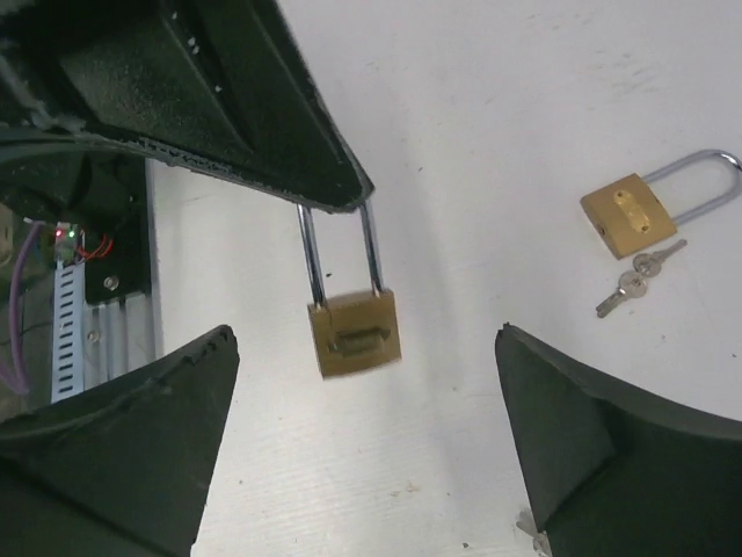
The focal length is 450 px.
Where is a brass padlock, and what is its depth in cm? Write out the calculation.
Position in the image: (624, 209)
Edges: (655, 171), (680, 226)
Size in the image = √((680 − 655)² + (226 − 171)²) = 60 px
Physical size ≈ 4.8 cm
Depth = focal length × physical size / size in the image = 450 × 4.8 / 60 = 36.0 cm
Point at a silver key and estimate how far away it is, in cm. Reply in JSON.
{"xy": [632, 284], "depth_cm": 34.0}
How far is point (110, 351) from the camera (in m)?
0.433
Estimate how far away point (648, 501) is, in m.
0.069
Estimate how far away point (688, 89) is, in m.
0.372
